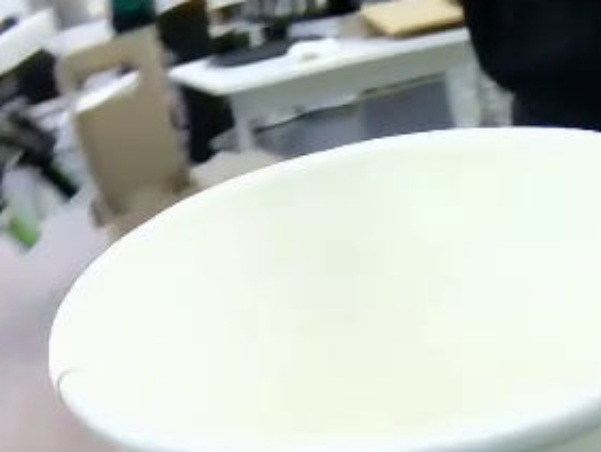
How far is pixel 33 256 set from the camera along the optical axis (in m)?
0.899

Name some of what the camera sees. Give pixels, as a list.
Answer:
- cup (429, 418)

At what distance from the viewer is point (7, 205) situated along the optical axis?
0.616 metres

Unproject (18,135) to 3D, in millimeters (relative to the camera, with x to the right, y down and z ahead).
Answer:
(-251, -84, 658)

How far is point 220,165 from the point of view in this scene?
1.078m

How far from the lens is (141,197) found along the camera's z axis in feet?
2.427

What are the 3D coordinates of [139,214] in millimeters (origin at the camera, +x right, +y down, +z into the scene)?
(-156, -13, 742)

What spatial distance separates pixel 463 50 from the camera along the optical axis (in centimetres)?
185.7

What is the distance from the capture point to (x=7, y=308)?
0.765 m

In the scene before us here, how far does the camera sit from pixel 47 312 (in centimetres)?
72.4

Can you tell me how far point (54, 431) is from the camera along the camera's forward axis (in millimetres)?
520
